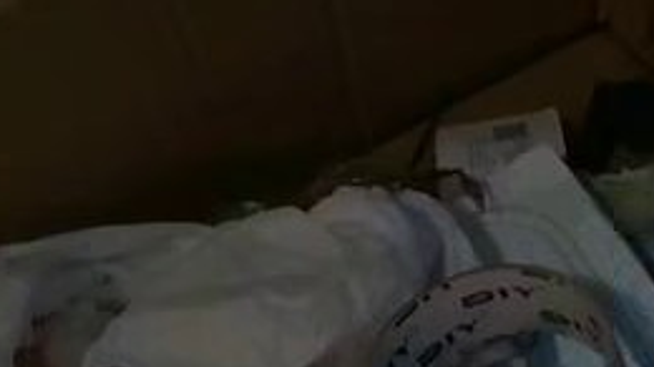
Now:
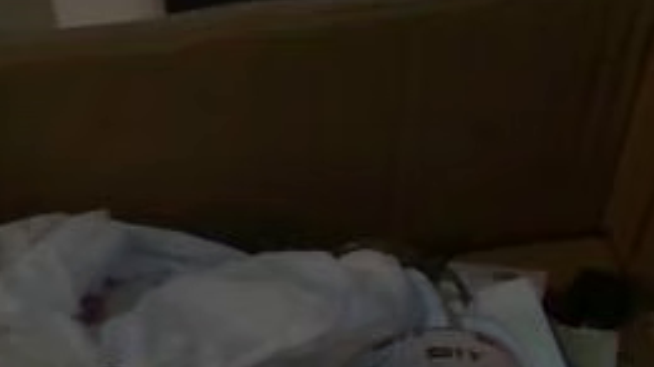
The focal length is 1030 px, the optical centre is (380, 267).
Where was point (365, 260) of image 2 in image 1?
[347, 205]
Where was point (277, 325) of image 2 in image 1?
[267, 348]
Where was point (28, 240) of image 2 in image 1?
out of view
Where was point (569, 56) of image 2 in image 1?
out of view
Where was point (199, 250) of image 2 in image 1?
[133, 242]
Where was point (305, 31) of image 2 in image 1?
out of view
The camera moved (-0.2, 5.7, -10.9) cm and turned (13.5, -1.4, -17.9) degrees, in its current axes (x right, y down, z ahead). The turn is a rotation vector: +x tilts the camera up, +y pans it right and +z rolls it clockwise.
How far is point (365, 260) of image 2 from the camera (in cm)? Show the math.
In image 1: (347, 205)
Lens distortion: small
Corrected for the turn = (347, 205) rotated by (-13.5, 1.4, 17.9) degrees = (354, 442)
Disparity in y = 442 - 260 = 182 px
Pixels from centre = 442 - 267 = 175 px
Depth = (focal length · move down - pixels from centre · move ahead) / disparity = (1030 · 5.7 - 175 · (-10.9)) / 182 = (5871 - (-1907.5)) / 182 = 7778.5 / 182 = 42.7 cm
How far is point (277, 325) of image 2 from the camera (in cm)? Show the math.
In image 1: (267, 348)
Lens distortion: small
Corrected for the turn = (267, 348) rotated by (-13.5, 1.4, 17.9) degrees = (229, 560)
Disparity in y = 560 - 325 = 235 px
Pixels from centre = 560 - 267 = 293 px
Depth = (focal length · move down - pixels from centre · move ahead) / disparity = (1030 · 5.7 - 293 · (-10.9)) / 235 = (5871 - (-3193.7)) / 235 = 9064.7 / 235 = 38.6 cm
